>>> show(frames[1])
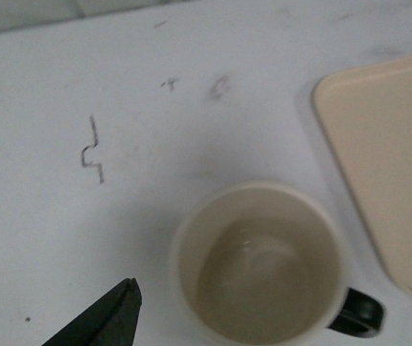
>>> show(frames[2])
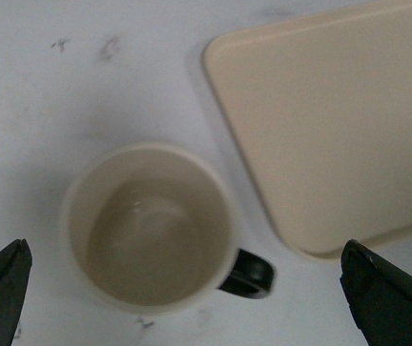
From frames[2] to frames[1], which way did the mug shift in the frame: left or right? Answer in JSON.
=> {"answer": "right"}
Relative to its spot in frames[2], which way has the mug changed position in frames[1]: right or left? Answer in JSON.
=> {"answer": "right"}
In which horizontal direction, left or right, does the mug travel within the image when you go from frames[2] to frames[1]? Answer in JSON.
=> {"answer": "right"}
